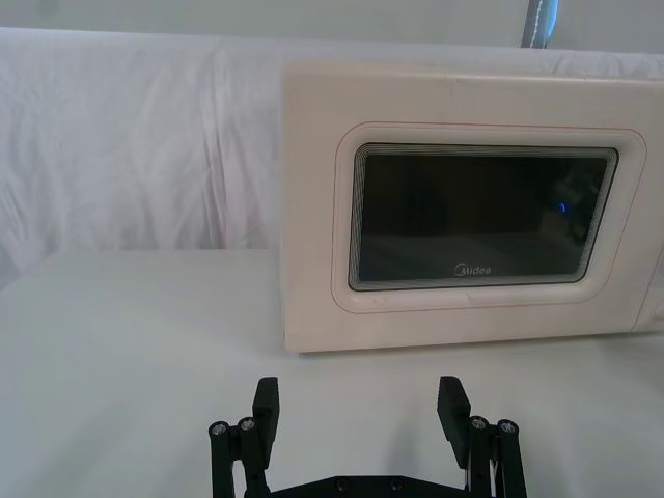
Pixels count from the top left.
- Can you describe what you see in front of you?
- A cream-coloured appliance with a dark window stands on a pale, smooth surface, with its right side running out of view. White fabric hangs behind it against a plain wall. My two black gripper fingers are open at the bottom of the view, with nothing between them.
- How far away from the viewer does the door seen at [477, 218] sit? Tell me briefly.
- Relative to the camera, the door seen at [477, 218] sits at a depth of 13.8 inches.
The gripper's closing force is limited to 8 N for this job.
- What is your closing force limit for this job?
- My closing force is limited to 8 N.
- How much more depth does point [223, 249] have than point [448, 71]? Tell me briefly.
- From the camera, point [223, 249] is more distant than point [448, 71] by 16.2 inches.
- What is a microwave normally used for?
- Heating or cooking food
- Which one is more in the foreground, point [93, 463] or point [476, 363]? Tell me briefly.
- Checking point [93, 463] against point [476, 363], the one with less depth is point [93, 463].
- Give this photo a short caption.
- Open gripper facing a closed Midea microwave
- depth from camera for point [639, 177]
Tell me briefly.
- Along the camera's viewing axis, point [639, 177] is 13.7 inches out.
